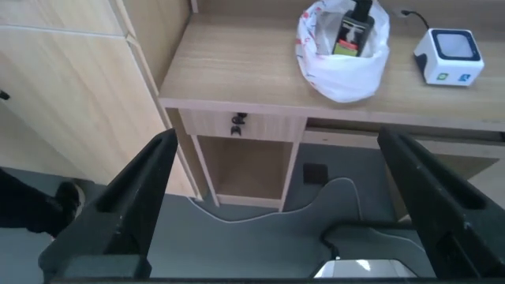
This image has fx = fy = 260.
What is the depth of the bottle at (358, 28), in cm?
55.6
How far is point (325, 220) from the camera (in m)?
1.123
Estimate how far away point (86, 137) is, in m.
0.807
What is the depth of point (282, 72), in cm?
58.1
